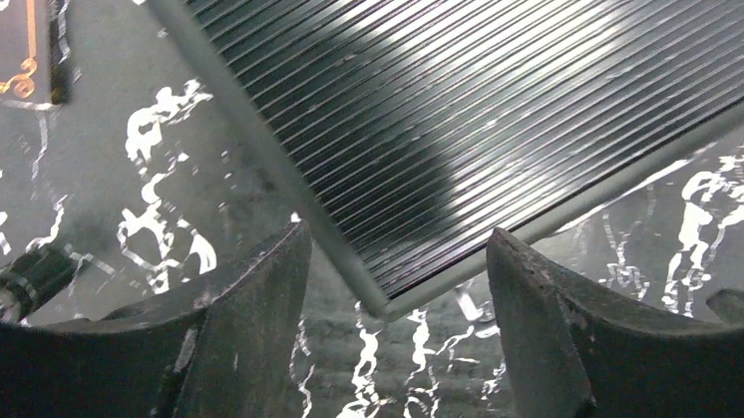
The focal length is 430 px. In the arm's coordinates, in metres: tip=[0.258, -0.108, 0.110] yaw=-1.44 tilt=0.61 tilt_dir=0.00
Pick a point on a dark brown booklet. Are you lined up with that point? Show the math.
Dark brown booklet: at (23, 74)
Going straight down, the gripper lands at: (389, 204)
Gap right in the picture: about -0.171 m
Gap up in the picture: about 0.052 m
Picture right, in the arm's axes = (cos(yaw), sin(yaw)) = (cos(-1.44), sin(-1.44)) = (0.130, -0.991)
Picture up, in the arm's axes = (-sin(yaw), cos(yaw)) = (0.991, 0.130)
Move = gap right * picture right + gap up * picture up = -0.171 * (0.130, -0.991) + 0.052 * (0.991, 0.130) = (0.029, 0.176) m
Target = tip + move = (0.258, -0.108) + (0.029, 0.176) = (0.287, 0.068) m
Length of the move = sqrt(0.029^2 + 0.176^2) = 0.178 m
Lined up (within 0.02 m)? 0.178 >= 0.02, so no
